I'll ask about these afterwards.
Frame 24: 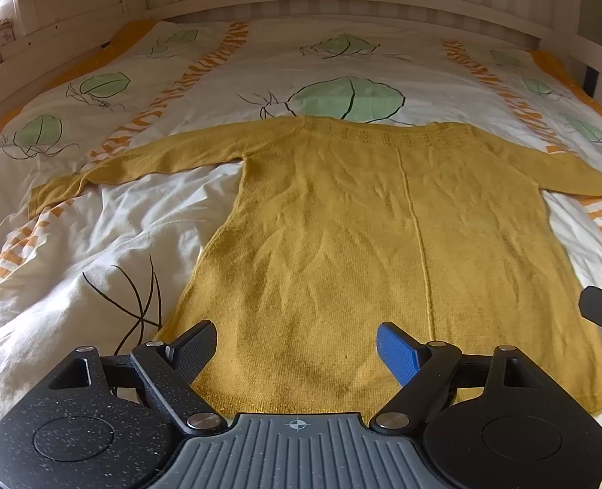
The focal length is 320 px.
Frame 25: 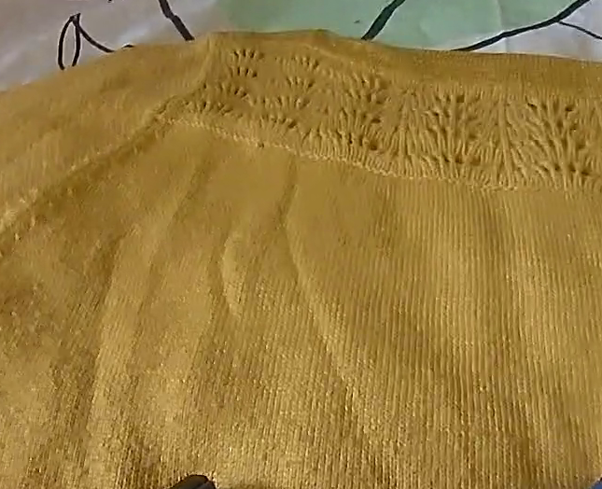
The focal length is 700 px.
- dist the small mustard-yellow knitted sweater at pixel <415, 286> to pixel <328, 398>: 0.039m
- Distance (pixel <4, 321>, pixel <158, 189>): 0.065m
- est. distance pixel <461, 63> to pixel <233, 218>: 0.108m
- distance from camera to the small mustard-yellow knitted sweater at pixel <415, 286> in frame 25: 0.173m
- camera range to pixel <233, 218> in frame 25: 0.203m
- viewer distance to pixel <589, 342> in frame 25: 0.152m
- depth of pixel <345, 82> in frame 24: 0.665m
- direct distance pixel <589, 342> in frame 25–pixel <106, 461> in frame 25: 0.115m
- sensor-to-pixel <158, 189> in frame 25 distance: 0.219m
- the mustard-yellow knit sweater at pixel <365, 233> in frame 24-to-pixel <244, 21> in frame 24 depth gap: 0.757m
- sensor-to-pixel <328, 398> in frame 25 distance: 0.153m
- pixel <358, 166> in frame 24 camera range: 0.402m
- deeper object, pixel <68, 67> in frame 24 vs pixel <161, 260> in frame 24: Pixel <68, 67> in frame 24
